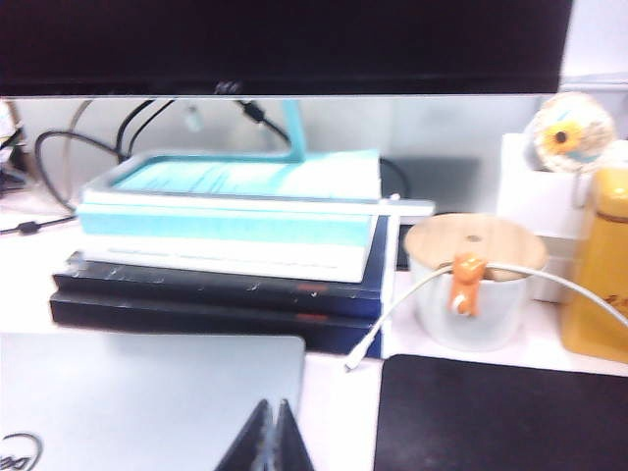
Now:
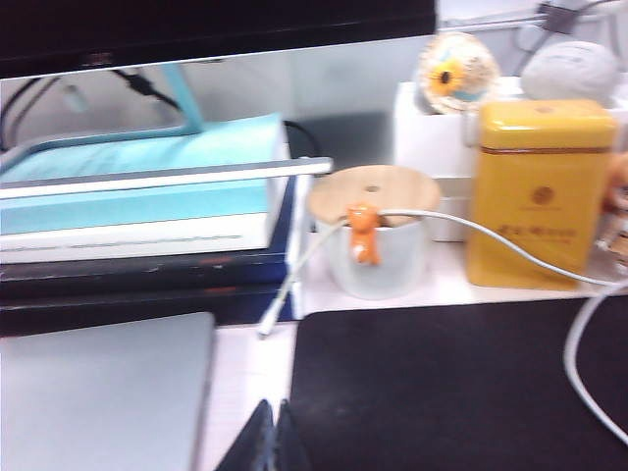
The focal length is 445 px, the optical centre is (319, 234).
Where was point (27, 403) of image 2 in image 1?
[132, 400]
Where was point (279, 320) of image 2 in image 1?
[365, 356]
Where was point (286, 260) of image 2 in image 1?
[380, 298]
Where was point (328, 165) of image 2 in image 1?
[430, 208]
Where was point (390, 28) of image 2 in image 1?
[511, 85]
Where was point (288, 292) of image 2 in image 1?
[379, 330]
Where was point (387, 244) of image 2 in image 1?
[487, 298]
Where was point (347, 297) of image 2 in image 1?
[433, 343]
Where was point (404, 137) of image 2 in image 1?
[510, 191]
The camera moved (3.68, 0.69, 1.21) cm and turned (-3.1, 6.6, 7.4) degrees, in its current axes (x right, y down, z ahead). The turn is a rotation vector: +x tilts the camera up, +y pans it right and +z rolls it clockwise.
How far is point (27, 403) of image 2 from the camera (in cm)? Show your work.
Same point in image 1: (132, 400)
Lens distortion: small
With the camera's turn undone = (132, 400) rotated by (3.1, -6.6, -7.4) degrees = (96, 408)
Shift in x = 96 − 27 = 69 px
Pixels from centre = 96 − 319 = -223 px
Depth = (focal length × move right − pixels from centre × move ahead) / shift = (445 × 3.68 − (-223) × 1.21) / 69 = (1637.6 − (-269.83)) / 69 = 1907.43 / 69 = 27.6 cm
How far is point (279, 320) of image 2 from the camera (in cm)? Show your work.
Same point in image 1: (365, 356)
Lens distortion: small
With the camera's turn undone = (365, 356) rotated by (3.1, -6.6, -7.4) degrees = (327, 326)
Shift in x = 327 − 279 = 48 px
Pixels from centre = 327 − 319 = 8 px
Depth = (focal length × move right − pixels from centre × move ahead) / shift = (445 × 3.68 − 8 × 1.21) / 48 = (1637.6 − 9.68) / 48 = 1627.92 / 48 = 33.9 cm
